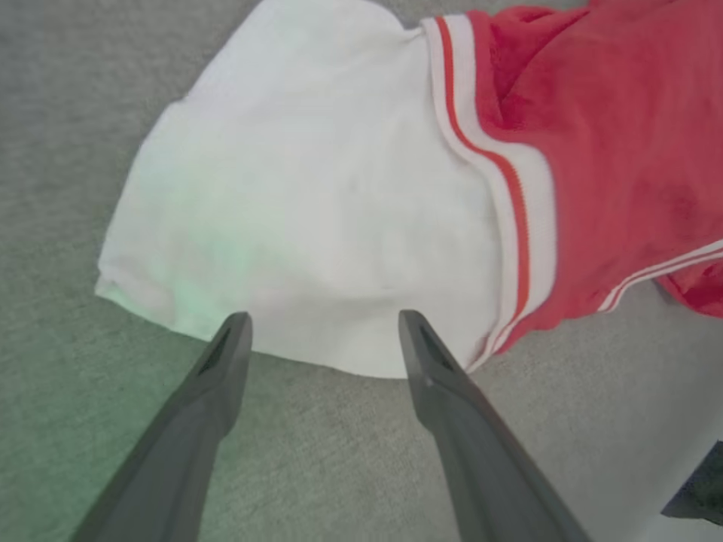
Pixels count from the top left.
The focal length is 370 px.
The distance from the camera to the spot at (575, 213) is 5 inches.
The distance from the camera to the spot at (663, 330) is 10 inches.
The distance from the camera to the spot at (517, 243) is 5 inches.
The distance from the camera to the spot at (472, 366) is 6 inches.
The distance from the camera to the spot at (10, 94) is 4 inches.
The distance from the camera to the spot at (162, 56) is 4 inches.
